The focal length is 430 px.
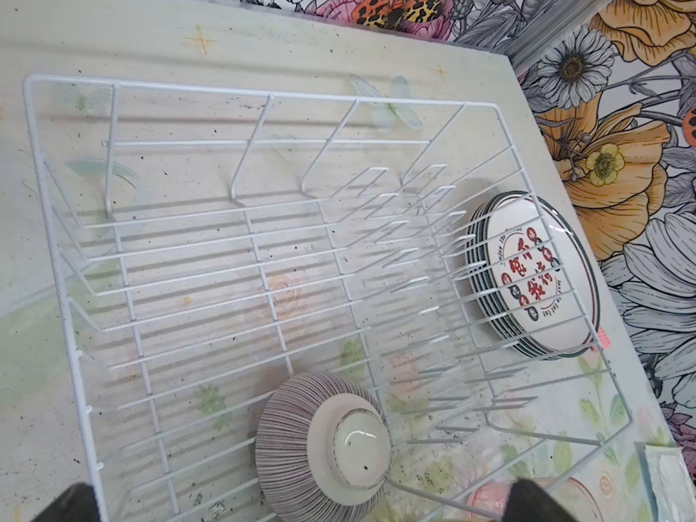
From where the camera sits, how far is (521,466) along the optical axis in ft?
1.641

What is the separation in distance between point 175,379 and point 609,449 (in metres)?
0.557

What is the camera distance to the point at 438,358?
1.589ft

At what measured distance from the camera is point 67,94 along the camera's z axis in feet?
1.149

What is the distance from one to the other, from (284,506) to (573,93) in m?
0.788

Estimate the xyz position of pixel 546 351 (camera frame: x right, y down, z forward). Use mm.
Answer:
(218, 95, 512)

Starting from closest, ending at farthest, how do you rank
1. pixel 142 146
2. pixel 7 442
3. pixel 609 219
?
pixel 7 442 → pixel 142 146 → pixel 609 219

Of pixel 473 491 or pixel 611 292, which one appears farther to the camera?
pixel 611 292

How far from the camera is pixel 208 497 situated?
0.315 m

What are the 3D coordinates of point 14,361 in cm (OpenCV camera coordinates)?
(-22.6, 6.3, 27.3)

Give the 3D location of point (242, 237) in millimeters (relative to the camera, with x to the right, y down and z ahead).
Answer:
(-100, -21, 397)

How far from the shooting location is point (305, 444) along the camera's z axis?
0.299 meters

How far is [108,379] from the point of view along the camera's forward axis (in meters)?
0.301

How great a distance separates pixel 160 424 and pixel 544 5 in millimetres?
821

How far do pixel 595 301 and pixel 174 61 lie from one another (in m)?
0.571

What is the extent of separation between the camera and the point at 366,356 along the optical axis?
43.3 centimetres

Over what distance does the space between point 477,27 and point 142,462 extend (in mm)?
763

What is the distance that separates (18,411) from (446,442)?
0.374m

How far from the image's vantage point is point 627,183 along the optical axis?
2.476ft

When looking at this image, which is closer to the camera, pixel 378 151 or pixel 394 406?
pixel 394 406

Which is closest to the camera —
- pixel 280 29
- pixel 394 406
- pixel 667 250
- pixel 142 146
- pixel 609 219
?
pixel 142 146

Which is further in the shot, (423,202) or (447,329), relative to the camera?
(423,202)

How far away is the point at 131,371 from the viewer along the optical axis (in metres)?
0.311
